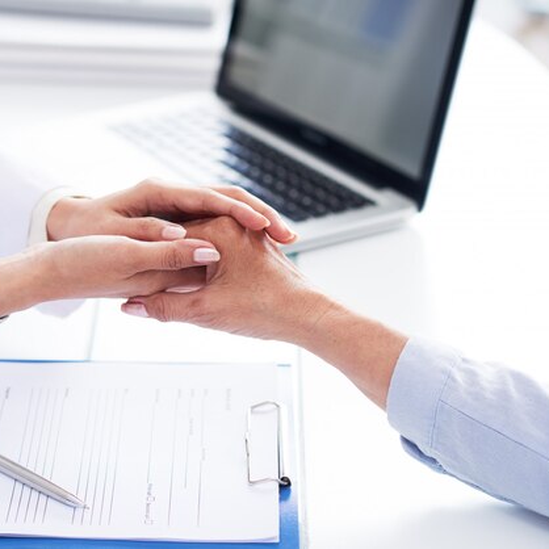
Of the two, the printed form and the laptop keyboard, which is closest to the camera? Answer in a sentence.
Of the two, the printed form and the laptop keyboard, the one nearest the camera is the printed form.

